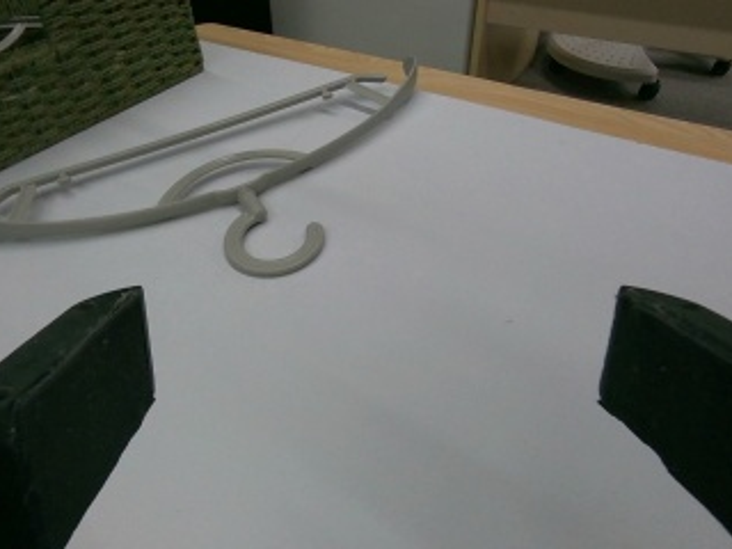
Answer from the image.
Input: Which one is farther, camera-wise: point (x=492, y=307) or point (x=607, y=213)?
Output: point (x=607, y=213)
Input: Less than 23 in between the lens and point (x=428, y=287)? (Y/N)
Output: Y
Input: How much further from the lens than point (x=186, y=506) is point (x=241, y=353)?
Output: 2.2 in
Input: Distance of point (x=186, y=506) relative to point (x=280, y=364)?
Output: 3.1 in
Input: Determine whether point (x=426, y=259) or point (x=280, y=364) is closer to the camera.
Output: point (x=280, y=364)
